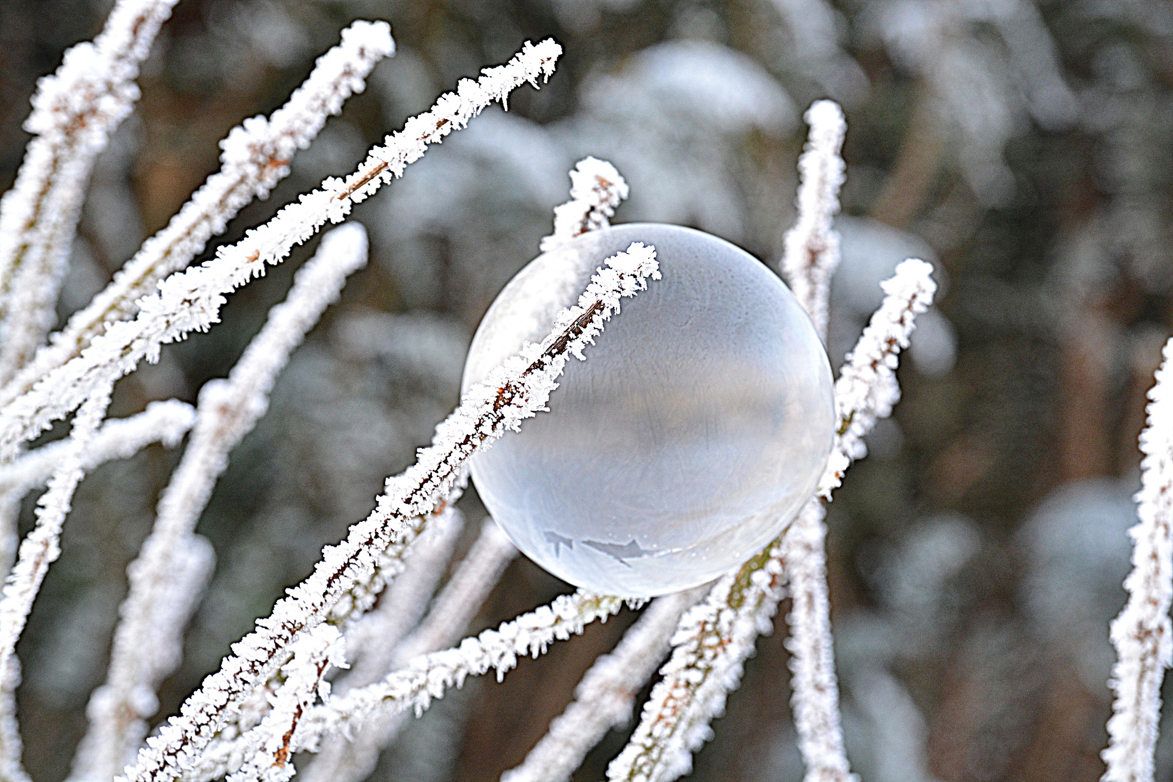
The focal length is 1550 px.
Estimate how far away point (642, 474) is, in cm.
18.5
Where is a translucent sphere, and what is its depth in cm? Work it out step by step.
Location: (657, 418)
Opposite edges: (566, 579), (752, 256)
Apparent span = sqrt((752 - 566)^2 + (579 - 256)^2) = 373 px
True span: about 4.5 cm
Depth = focal length * true span / apparent span = 1550 * 4.5 / 373 = 18.7 cm
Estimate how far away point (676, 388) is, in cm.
18.4
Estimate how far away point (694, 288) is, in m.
0.19
